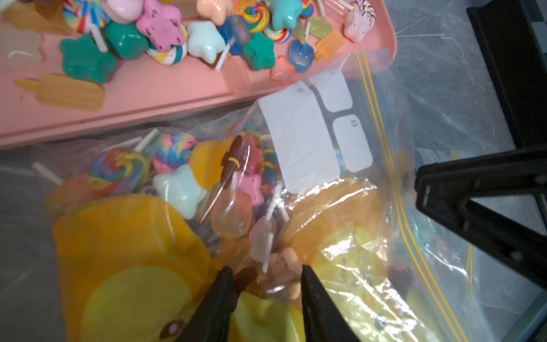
Forward gap along the approach axis between gripper tips and the pink tray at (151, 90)? -> 6.1 centimeters
I need the distance between the fingertips and the ziploc bag at (295, 168). -> 5.2 centimeters
Sideways move to line up with the pink tray, please. -> 7.0 centimeters left
